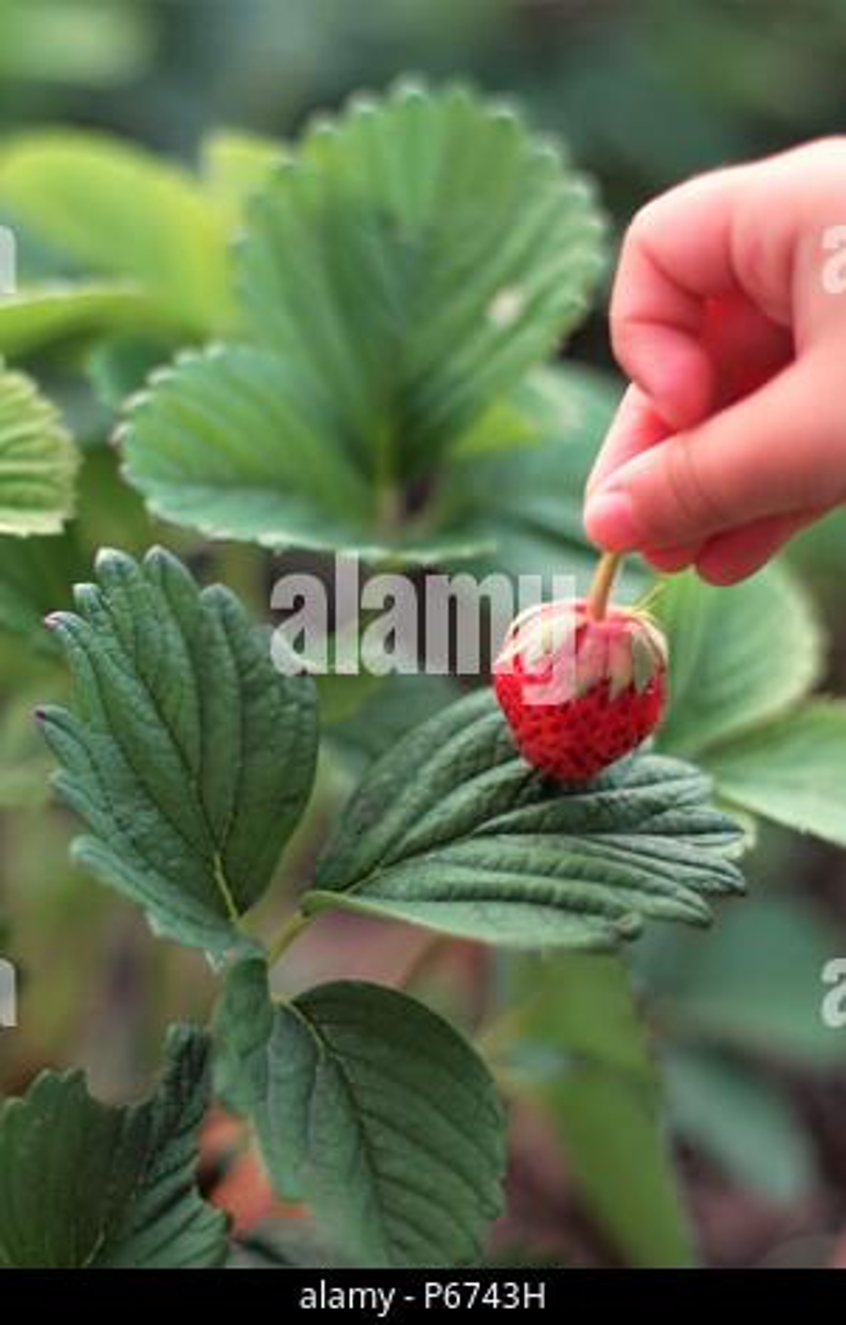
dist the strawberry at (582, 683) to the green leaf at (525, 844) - 1.1 inches
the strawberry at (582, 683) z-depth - 18.7 inches
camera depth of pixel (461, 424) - 24.9 inches
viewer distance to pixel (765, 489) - 17.8 inches
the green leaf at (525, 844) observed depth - 19.2 inches
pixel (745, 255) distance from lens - 18.5 inches
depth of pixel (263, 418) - 23.8 inches
